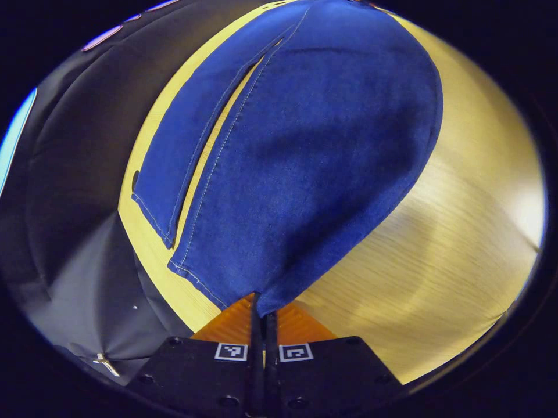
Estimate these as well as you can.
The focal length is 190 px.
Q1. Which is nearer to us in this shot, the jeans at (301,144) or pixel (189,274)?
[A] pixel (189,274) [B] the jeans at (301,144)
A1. [B] the jeans at (301,144)

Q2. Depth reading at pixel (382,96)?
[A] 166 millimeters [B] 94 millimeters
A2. [B] 94 millimeters

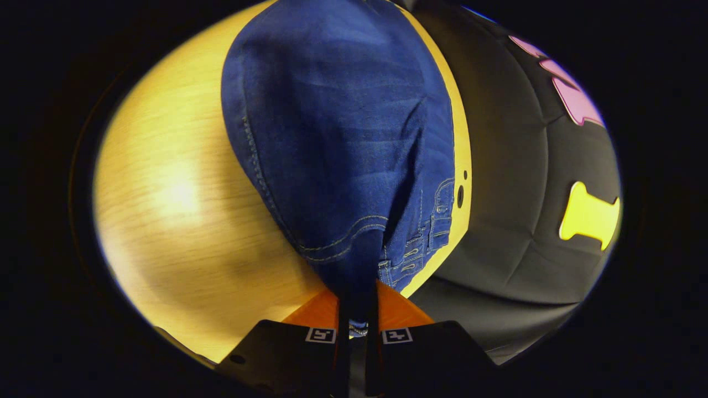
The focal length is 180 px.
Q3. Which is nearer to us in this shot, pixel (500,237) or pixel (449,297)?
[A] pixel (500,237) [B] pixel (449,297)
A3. [A] pixel (500,237)

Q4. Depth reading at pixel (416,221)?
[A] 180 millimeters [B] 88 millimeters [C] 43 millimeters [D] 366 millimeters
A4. [A] 180 millimeters

